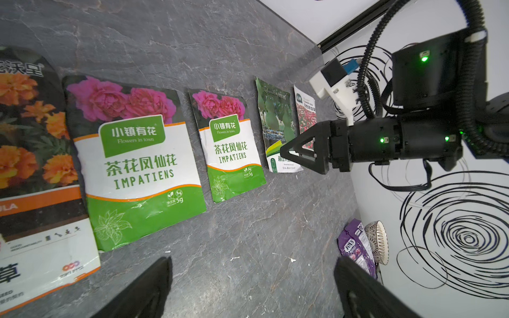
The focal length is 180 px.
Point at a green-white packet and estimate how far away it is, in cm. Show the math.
Position in the image: (230, 151)
Edges: (217, 93), (240, 193)
Apparent span = sqrt((240 - 217)^2 + (193 - 93)^2) = 103 px
Actual span: about 14.4 cm
Depth = focal length * actual span / apparent span = 180 * 14.4 / 103 = 25.2 cm
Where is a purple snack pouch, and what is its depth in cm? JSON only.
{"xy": [354, 245], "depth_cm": 47.1}
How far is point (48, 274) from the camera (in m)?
0.13
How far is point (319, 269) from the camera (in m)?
0.38
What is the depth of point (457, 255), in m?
0.50
